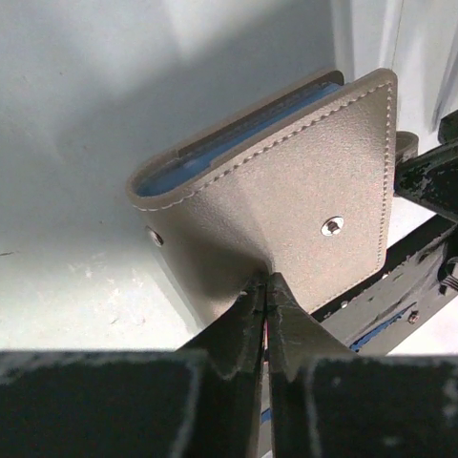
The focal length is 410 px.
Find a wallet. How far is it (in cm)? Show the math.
Position in the image: (261, 199)
Endpoints: (168, 267), (394, 150)
Apparent size = sqrt((394 - 168)**2 + (267 - 150)**2) = 254 px
True size ~ 7.9 cm
Distance from the camera = focal length * true size / apparent size = 410 * 7.9 / 254 = 12.8 cm
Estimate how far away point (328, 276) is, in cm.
16.1
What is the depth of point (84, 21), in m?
0.081
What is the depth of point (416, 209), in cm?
22.4
